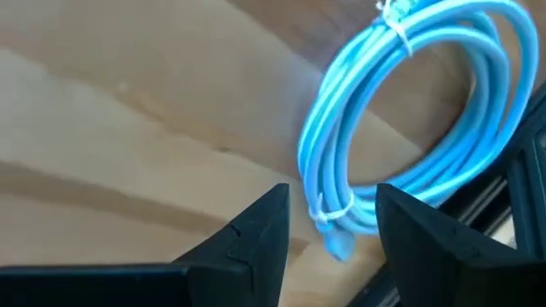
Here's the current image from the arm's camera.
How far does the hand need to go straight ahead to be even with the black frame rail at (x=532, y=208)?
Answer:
9.1 centimetres
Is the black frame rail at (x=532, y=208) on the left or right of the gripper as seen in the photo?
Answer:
right
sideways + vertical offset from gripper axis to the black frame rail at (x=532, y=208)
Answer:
14.7 centimetres to the right and 6.5 centimetres down
